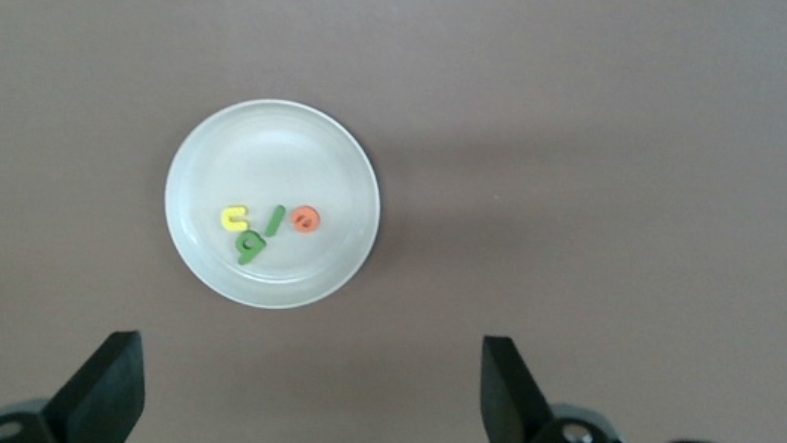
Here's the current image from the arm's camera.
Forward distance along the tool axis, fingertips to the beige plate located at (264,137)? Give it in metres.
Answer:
~0.386 m.
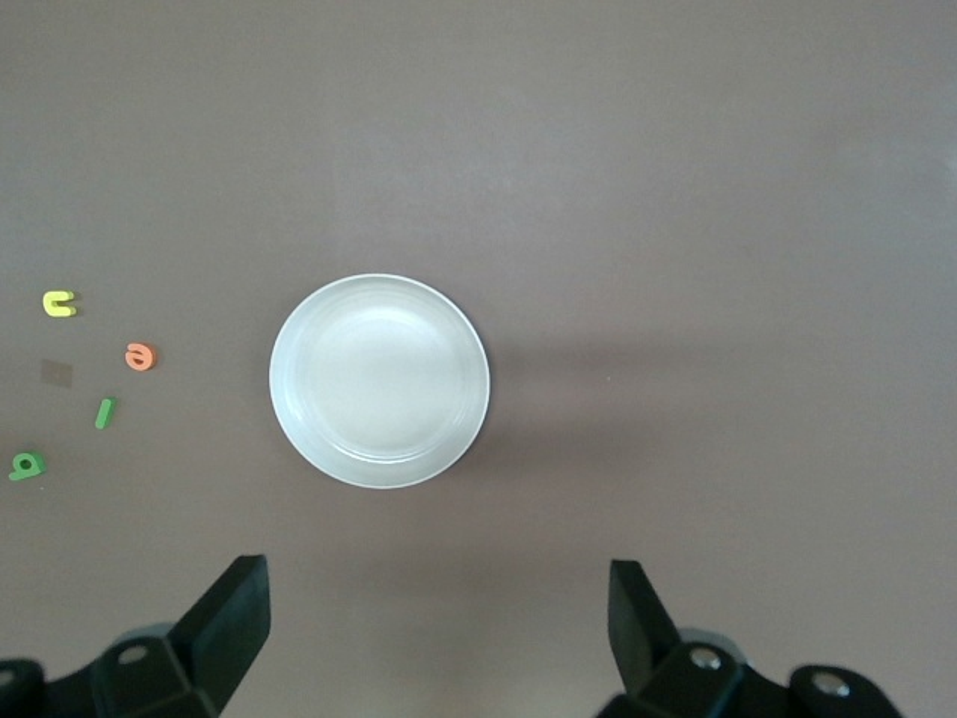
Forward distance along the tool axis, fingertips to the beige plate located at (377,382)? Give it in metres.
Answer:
~0.381 m.
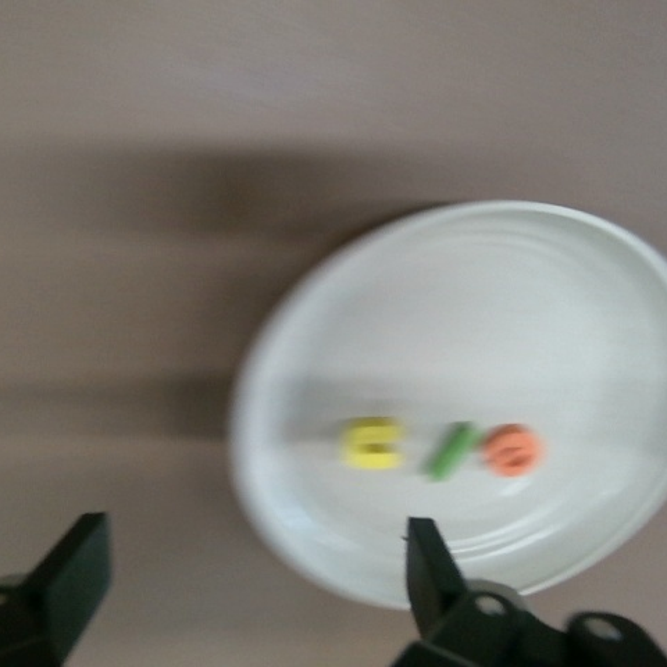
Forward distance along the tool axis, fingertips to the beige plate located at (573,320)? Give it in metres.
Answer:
~0.074 m.
